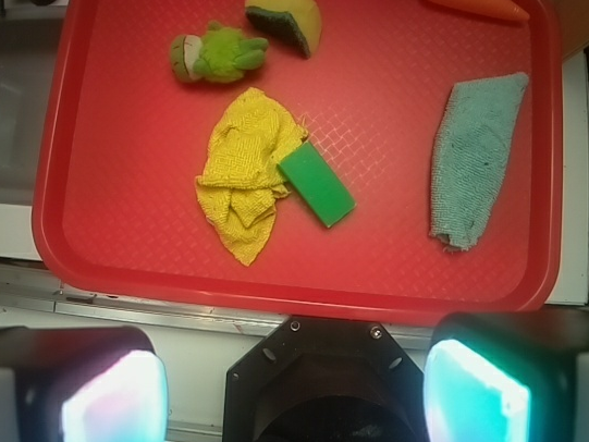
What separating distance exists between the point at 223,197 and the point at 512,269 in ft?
0.768

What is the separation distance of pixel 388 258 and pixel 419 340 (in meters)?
0.067

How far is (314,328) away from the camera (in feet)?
0.882

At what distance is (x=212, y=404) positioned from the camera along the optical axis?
28.3 centimetres

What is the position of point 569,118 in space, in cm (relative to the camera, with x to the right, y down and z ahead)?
(23.7, -8.8, 29.5)

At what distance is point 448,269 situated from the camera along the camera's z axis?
0.937 ft

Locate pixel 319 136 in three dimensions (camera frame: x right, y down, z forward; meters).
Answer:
(0.020, -0.068, 0.290)

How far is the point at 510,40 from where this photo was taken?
294 millimetres

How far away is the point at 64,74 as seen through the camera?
0.937 feet

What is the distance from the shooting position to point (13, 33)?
30.8 centimetres

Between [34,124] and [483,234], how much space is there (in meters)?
0.400

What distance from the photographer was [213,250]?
28.8 cm

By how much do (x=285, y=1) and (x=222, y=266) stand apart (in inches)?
8.34

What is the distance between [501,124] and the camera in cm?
27.3

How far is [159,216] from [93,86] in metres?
0.130

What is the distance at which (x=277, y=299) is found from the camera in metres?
0.272

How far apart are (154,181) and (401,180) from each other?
20.1 cm

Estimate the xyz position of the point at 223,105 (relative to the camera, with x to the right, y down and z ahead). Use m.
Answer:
(-0.058, -0.096, 0.292)
